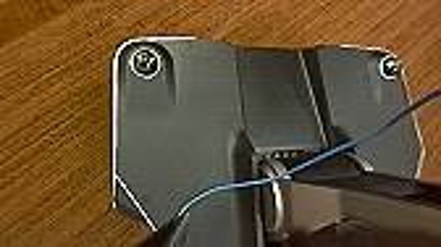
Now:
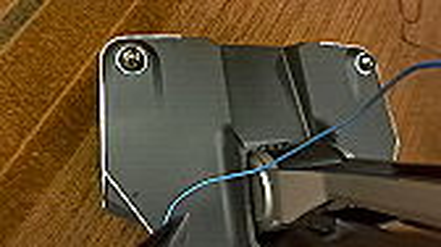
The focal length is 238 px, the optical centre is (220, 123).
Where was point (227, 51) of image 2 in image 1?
[242, 53]
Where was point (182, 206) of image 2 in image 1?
[191, 212]
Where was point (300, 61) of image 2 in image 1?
[319, 65]
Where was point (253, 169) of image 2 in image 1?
[264, 179]
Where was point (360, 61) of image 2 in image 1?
[384, 65]
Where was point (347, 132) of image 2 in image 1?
[367, 141]
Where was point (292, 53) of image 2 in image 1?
[311, 56]
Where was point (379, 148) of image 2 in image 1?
[402, 159]
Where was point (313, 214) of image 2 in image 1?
[325, 231]
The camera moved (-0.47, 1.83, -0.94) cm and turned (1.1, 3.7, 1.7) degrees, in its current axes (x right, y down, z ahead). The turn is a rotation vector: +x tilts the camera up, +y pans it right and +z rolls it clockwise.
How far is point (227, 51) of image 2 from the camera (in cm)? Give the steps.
In image 1: (242, 53)
Lens distortion: small
With the camera's turn undone = (242, 53) rotated by (-1.1, -3.7, -1.7) degrees = (224, 58)
Parallax in y = 58 - 51 = 7 px, too small to triangulate
Estimated depth: about 53.7 cm
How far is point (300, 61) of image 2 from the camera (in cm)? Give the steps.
In image 1: (319, 65)
Lens distortion: small
With the camera's turn undone = (319, 65) rotated by (-1.1, -3.7, -1.7) degrees = (299, 69)
Parallax in y = 69 - 61 = 8 px, too small to triangulate
Estimated depth: about 54.1 cm
